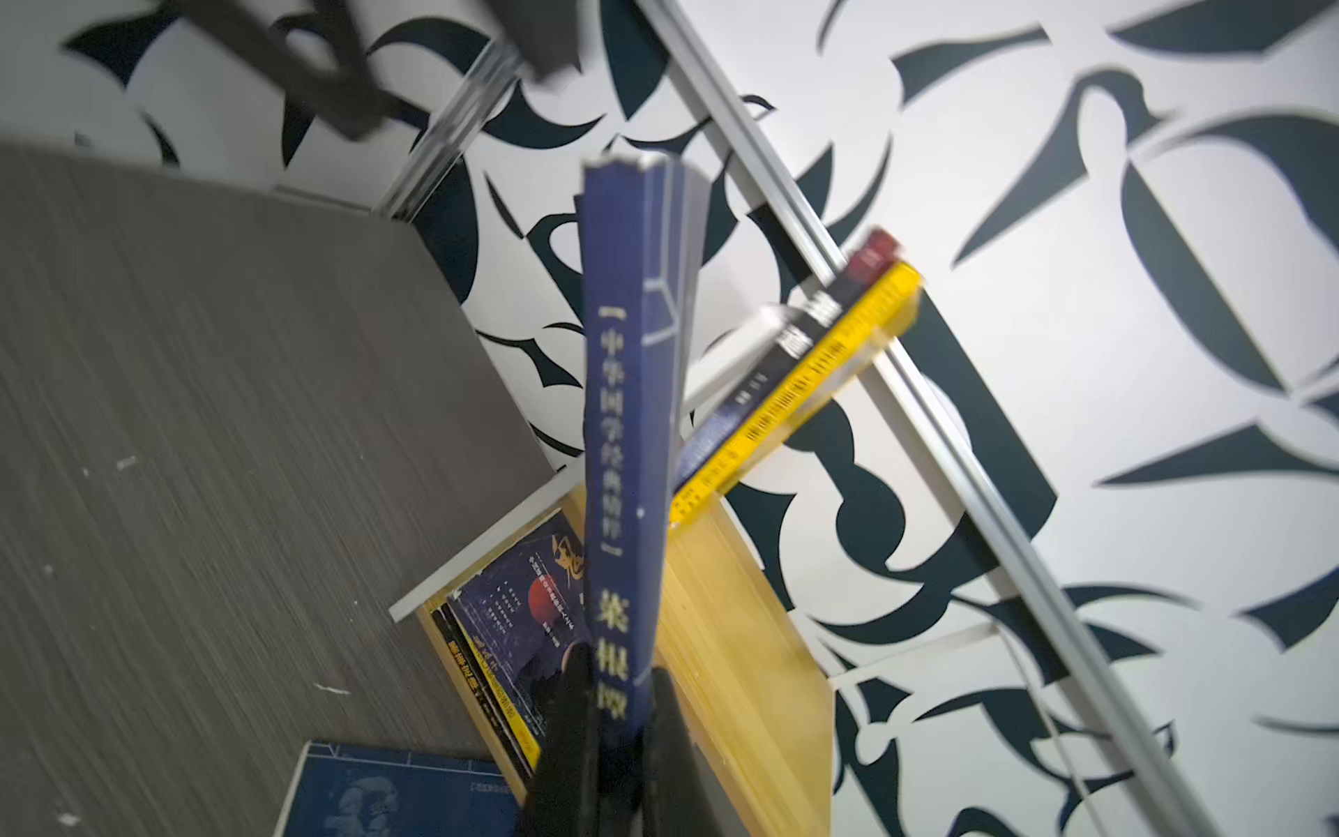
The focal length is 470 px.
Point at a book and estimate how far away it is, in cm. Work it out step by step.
Location: (360, 792)
Endpoints: (289, 788), (508, 788)
Size in pixels = 508 - 289 = 219 px
True size ≈ 14.6 cm
Distance = focal length · true size / size in pixels = 470 · 14.6 / 219 = 31.3 cm
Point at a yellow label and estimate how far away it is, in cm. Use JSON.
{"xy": [876, 315], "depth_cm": 20.0}
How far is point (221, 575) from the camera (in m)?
0.302
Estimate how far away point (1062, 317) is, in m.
0.425
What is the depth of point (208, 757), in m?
0.259
